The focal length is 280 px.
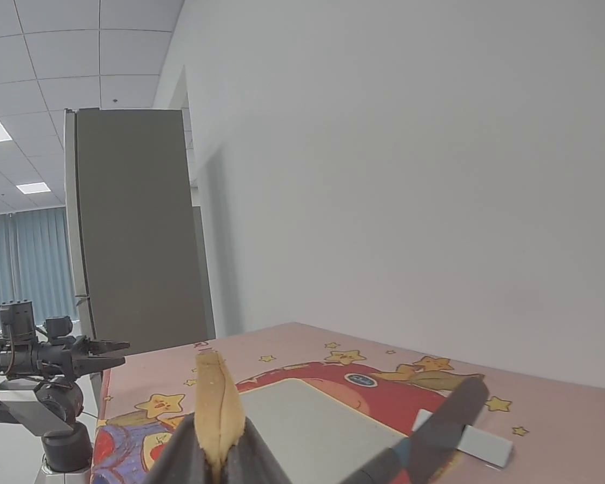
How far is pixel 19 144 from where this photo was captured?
2293mm

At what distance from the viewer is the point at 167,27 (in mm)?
1793

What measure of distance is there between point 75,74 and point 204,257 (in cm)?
217.7

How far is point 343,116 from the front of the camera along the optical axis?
26.94 inches

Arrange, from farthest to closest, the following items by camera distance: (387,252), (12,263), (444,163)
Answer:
(12,263), (387,252), (444,163)

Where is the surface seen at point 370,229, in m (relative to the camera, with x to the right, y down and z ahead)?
(0.154, -0.029, 0.657)

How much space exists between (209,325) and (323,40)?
59.88 inches

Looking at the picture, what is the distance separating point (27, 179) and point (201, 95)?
4.222m

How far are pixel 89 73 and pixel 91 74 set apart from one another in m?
0.024

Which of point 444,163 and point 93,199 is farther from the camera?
point 93,199

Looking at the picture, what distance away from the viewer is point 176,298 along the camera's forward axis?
3.381 feet

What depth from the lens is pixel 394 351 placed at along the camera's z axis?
0.576 m

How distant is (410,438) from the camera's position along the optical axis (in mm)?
207

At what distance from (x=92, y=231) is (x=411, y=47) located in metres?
1.106

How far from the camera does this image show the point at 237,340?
727 millimetres

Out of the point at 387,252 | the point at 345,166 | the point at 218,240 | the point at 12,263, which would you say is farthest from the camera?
the point at 12,263

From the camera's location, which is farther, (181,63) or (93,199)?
(181,63)

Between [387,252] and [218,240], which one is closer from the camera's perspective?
[387,252]

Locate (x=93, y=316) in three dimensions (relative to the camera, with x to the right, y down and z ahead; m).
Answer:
(-0.757, 0.268, 0.814)

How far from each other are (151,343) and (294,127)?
940mm

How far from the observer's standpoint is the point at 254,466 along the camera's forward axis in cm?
5.8

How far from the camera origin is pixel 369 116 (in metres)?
0.624

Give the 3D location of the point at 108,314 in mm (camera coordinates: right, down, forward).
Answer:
(-711, 266, 852)
